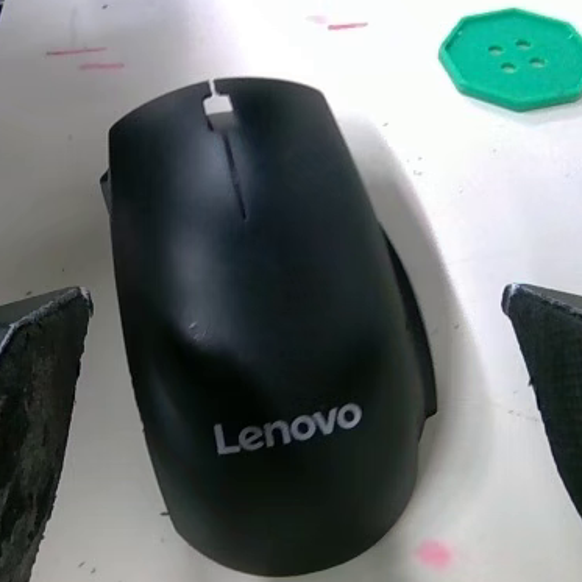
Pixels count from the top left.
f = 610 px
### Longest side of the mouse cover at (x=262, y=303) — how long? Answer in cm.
Around 11.2 cm.

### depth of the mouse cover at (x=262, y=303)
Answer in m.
Around 0.117 m.

